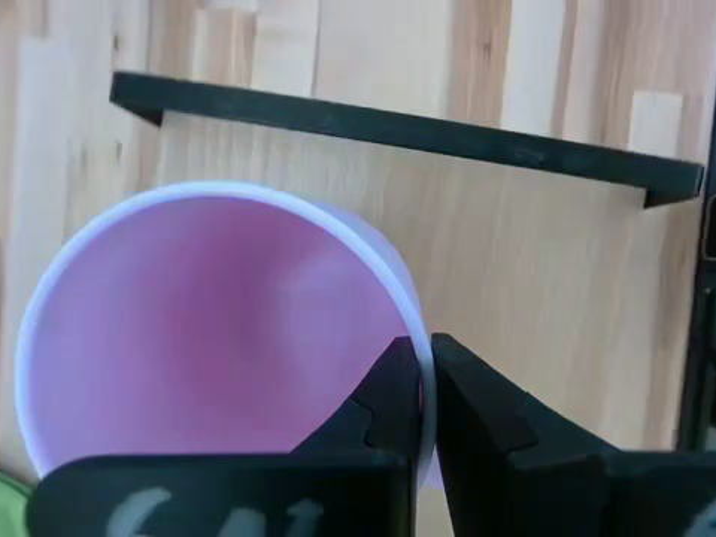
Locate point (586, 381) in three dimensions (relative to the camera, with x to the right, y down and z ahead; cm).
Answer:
(9.1, 4.5, 18.7)

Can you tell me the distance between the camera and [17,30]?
0.366m

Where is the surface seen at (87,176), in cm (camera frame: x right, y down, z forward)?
(-19.9, -6.8, 36.3)

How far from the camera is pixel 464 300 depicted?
19.0cm

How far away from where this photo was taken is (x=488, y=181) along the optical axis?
18.8 centimetres

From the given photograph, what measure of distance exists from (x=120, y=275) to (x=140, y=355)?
1.05 inches

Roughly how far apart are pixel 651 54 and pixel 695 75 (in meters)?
0.033

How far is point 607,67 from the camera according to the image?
32.3 cm

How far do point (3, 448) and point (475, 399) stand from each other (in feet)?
1.418

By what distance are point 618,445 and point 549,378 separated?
0.633ft

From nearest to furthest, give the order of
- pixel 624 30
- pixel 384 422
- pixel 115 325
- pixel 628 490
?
pixel 628 490
pixel 384 422
pixel 115 325
pixel 624 30

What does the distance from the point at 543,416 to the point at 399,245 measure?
13.0 cm

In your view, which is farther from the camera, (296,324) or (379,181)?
(379,181)

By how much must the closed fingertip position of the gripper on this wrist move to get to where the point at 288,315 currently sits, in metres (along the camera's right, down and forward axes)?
(-0.037, -0.005, 0.050)

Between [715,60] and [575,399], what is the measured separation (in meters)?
0.278

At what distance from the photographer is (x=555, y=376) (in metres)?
0.188

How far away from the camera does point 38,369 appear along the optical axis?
0.329 feet

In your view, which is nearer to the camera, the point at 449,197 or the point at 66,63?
the point at 449,197

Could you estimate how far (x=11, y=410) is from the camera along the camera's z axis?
37.2 cm

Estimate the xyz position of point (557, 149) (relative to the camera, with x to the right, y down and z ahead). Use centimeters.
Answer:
(6.0, -3.6, 14.4)

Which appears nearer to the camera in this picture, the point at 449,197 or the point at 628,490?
the point at 628,490

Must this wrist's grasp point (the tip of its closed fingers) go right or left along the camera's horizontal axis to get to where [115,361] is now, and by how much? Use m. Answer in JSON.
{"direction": "left", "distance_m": 0.074}

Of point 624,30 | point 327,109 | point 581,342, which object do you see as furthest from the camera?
point 624,30

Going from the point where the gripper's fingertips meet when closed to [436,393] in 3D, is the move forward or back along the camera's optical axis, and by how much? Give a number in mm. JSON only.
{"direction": "back", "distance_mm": 19}

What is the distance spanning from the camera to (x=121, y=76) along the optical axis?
0.542ft

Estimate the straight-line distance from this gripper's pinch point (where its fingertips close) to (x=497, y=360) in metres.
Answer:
0.092

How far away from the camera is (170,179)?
201 mm
